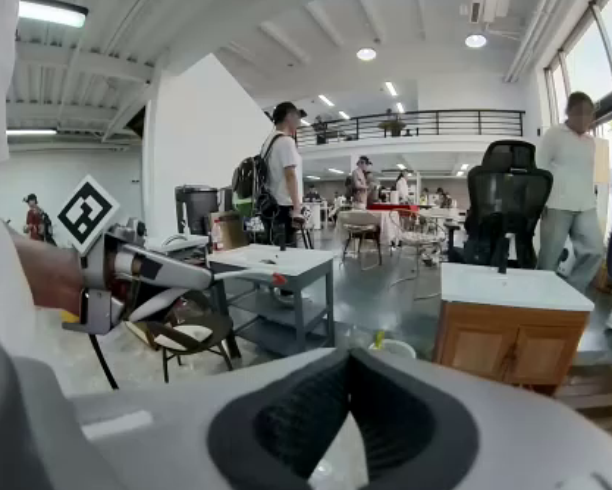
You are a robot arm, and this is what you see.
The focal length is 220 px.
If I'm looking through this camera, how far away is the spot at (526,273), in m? About 0.756 metres
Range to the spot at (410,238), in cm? About 177.4 centimetres
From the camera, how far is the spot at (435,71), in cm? About 437.6 centimetres
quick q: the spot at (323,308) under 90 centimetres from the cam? No
